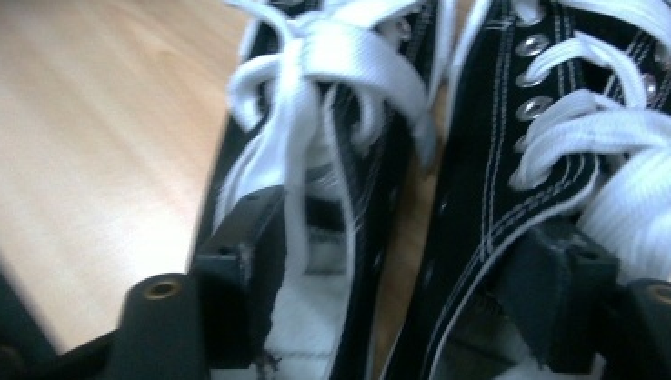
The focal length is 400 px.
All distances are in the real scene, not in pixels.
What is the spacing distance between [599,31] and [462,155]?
60mm

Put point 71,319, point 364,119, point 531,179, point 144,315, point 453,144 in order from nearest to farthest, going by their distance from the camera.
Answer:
point 144,315
point 531,179
point 364,119
point 453,144
point 71,319

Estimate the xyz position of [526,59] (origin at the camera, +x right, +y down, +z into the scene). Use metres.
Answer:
(0.063, -0.043, 0.129)

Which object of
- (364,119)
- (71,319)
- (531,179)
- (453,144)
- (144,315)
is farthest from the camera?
(71,319)

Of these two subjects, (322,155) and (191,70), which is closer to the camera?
(322,155)

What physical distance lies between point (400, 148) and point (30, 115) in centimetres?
20.9

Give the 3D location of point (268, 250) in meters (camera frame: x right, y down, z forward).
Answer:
(-0.014, 0.013, 0.082)

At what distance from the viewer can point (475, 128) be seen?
12.9 centimetres

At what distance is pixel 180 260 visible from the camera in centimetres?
17.8

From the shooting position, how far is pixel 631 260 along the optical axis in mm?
79

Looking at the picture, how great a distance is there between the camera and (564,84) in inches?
4.51

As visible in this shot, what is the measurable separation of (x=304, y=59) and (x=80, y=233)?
153 millimetres

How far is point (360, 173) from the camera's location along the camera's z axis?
0.357ft

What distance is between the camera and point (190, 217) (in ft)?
0.60

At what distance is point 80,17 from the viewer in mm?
235

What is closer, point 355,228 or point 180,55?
point 355,228

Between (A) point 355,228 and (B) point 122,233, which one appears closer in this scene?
(A) point 355,228

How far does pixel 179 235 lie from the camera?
0.597ft

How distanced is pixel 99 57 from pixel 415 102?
0.19m

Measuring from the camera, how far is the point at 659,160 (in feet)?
0.26

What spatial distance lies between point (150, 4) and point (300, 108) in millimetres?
179

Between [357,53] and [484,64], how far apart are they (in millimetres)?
59

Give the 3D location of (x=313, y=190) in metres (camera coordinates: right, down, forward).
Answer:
(-0.006, 0.000, 0.103)
